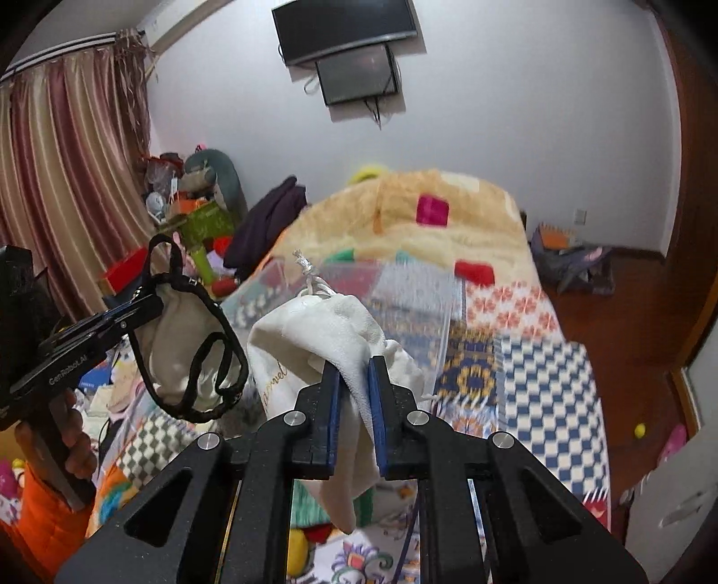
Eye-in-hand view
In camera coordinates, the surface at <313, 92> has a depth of 4.1 feet.
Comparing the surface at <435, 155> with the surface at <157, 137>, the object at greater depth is the surface at <157, 137>.
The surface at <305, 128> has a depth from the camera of 4.6 feet.
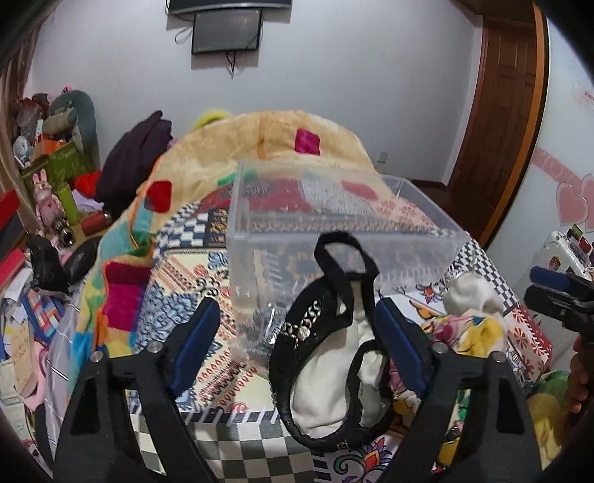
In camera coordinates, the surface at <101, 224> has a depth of 1.8 feet.
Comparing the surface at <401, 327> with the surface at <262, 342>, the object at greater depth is the surface at <262, 342>.
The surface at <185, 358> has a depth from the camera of 0.2 feet.
